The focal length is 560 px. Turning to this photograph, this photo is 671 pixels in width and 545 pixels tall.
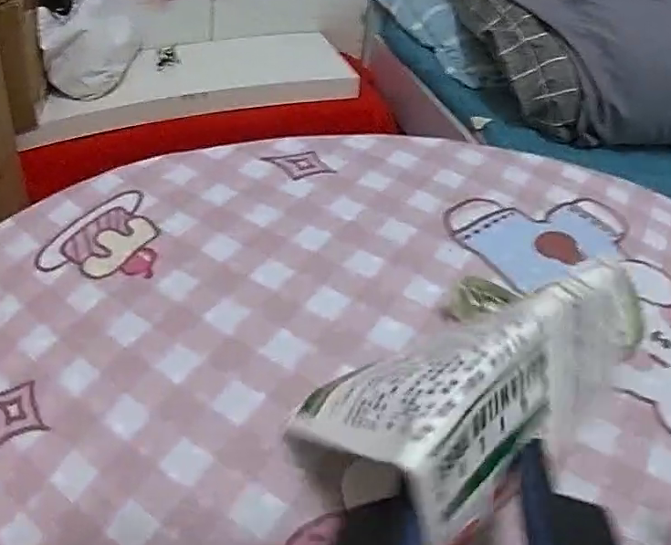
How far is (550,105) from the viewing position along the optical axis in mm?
817

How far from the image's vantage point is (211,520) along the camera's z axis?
131 millimetres

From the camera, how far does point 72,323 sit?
17.8 centimetres

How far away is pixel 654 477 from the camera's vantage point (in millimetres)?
139

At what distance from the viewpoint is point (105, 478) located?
0.14 metres

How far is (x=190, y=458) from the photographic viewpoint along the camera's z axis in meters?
0.14

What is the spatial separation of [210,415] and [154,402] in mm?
18

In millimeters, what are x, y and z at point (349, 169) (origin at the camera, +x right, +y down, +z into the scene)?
(5, -46, 250)

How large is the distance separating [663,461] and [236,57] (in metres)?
1.18

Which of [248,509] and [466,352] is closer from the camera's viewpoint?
[466,352]

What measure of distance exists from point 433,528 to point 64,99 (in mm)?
1134

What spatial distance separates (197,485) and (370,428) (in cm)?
6.2

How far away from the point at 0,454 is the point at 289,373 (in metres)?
0.10

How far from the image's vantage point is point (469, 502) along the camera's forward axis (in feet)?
0.33

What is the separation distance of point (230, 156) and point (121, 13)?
112.1cm

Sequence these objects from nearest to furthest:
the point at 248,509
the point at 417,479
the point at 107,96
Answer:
the point at 417,479 → the point at 248,509 → the point at 107,96

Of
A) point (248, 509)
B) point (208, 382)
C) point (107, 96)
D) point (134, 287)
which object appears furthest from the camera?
point (107, 96)

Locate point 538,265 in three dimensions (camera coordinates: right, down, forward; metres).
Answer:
(0.079, -0.003, 0.209)

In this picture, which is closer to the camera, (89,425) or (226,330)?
(89,425)

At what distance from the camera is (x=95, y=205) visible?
224 mm

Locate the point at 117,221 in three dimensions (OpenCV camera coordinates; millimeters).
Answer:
(-90, -22, 217)

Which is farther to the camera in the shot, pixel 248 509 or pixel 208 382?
pixel 208 382

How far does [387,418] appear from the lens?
0.335 ft
